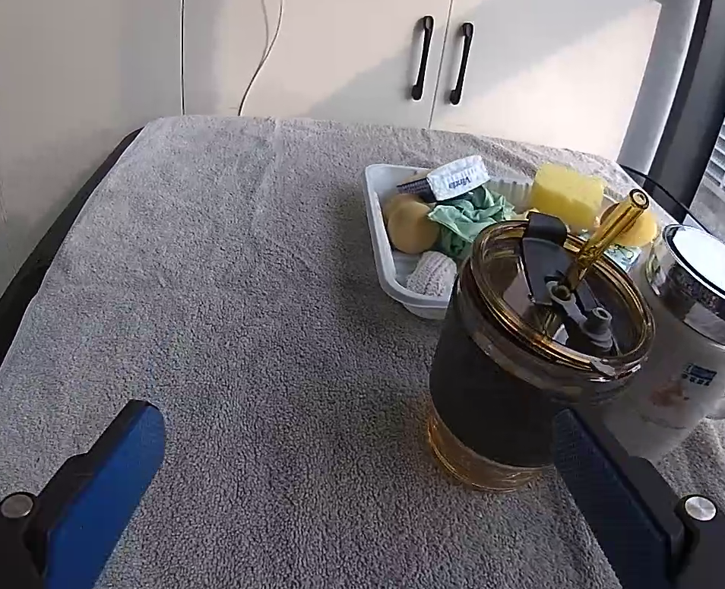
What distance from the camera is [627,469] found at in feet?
0.26

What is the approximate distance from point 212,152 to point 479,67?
16.68 inches

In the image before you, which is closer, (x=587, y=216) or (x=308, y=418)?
(x=308, y=418)

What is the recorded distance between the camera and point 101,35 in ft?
1.74

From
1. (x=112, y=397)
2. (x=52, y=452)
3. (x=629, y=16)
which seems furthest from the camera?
(x=629, y=16)

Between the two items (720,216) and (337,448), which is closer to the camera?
(337,448)

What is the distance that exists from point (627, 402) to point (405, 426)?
120 mm

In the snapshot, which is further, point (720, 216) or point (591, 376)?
point (720, 216)

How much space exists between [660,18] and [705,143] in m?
0.24

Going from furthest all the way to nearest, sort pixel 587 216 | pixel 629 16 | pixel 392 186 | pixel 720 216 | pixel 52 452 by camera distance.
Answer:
pixel 720 216
pixel 629 16
pixel 392 186
pixel 587 216
pixel 52 452

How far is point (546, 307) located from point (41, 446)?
0.25 m

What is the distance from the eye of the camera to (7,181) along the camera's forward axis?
2.108 feet

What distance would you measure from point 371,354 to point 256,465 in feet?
0.33

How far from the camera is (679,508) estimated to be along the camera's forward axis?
67 millimetres

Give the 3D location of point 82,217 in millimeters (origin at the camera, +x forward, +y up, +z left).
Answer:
(353, 65, 244)

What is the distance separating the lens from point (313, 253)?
355 millimetres

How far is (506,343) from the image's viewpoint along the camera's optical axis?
0.16 m

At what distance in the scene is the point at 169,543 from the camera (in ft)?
0.57

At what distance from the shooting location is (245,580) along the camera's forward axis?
168 millimetres

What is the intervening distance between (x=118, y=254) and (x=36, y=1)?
0.52 meters

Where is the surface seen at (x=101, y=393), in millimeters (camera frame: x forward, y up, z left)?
(229, -57, 145)

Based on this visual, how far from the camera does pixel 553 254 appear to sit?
0.20 metres

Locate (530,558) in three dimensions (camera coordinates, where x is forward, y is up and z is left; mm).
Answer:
(188, -127, -80)
